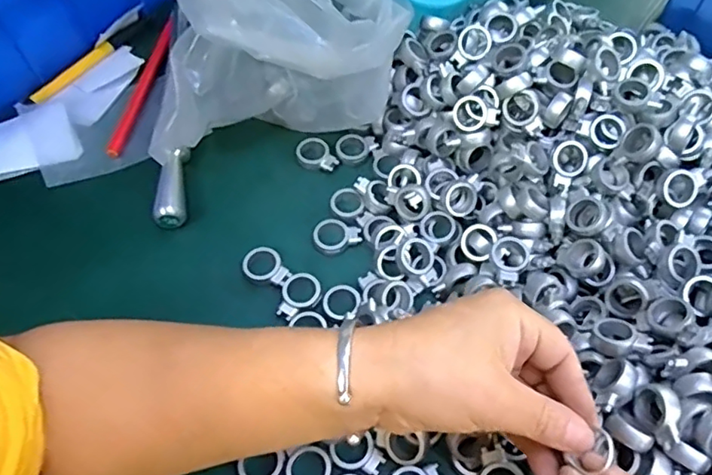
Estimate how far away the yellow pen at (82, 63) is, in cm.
47.7
